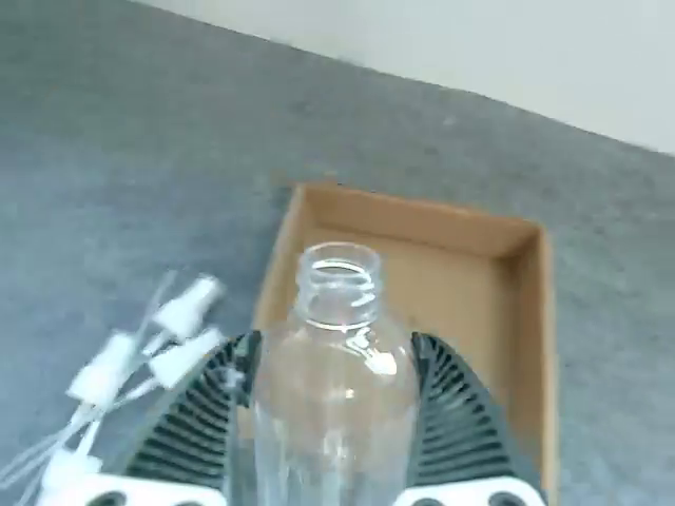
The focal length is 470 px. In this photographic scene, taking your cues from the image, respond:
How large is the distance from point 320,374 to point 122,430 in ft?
0.673

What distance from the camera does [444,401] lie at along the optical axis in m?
0.098

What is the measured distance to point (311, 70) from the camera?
0.408 meters

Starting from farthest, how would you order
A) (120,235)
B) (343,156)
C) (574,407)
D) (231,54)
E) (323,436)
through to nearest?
(231,54) > (343,156) > (120,235) > (574,407) > (323,436)

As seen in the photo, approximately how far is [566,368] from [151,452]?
261mm

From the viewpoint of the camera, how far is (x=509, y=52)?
1.155 feet

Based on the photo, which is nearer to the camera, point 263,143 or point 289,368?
point 289,368

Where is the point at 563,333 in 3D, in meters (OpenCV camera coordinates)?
(0.131, 0.049, 0.292)

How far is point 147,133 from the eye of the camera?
0.368m

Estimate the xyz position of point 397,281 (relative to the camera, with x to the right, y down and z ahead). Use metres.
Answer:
(0.031, 0.018, 0.307)

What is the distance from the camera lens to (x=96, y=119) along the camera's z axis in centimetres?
37.4

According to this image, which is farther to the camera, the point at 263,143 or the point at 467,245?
the point at 263,143

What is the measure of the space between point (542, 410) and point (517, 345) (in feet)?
0.178

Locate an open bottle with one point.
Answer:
(338, 286)

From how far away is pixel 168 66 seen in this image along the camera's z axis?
1.329ft

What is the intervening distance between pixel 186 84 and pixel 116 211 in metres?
0.130

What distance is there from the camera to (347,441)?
0.105m

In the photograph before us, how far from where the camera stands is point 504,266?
0.312m
